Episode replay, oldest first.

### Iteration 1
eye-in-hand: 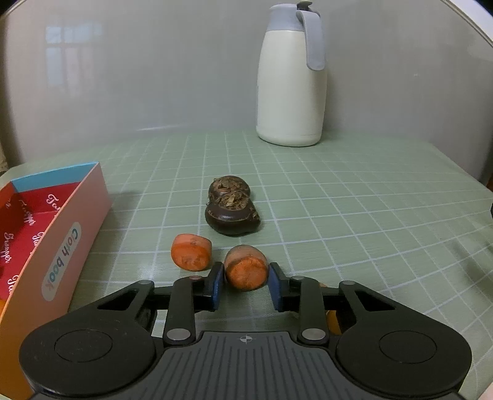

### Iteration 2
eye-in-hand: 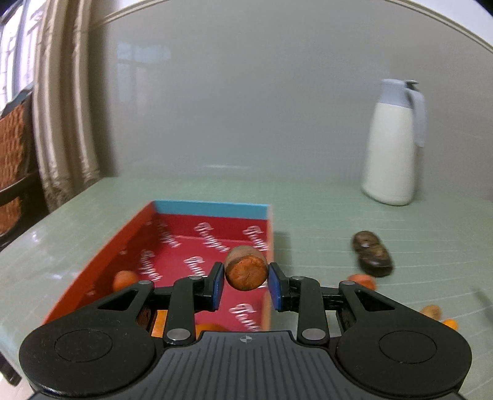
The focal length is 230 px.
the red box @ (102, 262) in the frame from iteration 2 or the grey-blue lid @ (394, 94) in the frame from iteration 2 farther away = The grey-blue lid
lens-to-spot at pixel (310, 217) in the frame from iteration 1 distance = 9.3 inches
